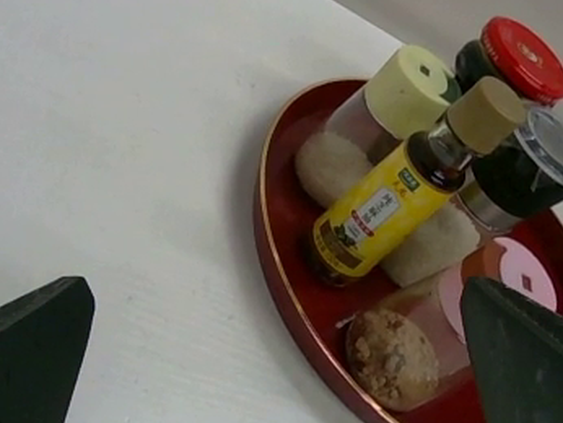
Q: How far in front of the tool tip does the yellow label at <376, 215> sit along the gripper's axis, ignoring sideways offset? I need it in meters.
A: Roughly 0.133m
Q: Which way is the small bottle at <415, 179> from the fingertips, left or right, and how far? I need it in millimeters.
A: 65mm to the right
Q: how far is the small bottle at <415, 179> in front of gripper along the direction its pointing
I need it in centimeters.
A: Roughly 13.3cm
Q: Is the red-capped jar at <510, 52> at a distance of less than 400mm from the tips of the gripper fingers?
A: Yes
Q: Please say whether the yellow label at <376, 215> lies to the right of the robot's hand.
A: Yes
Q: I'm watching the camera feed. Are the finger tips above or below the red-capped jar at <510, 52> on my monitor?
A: Below
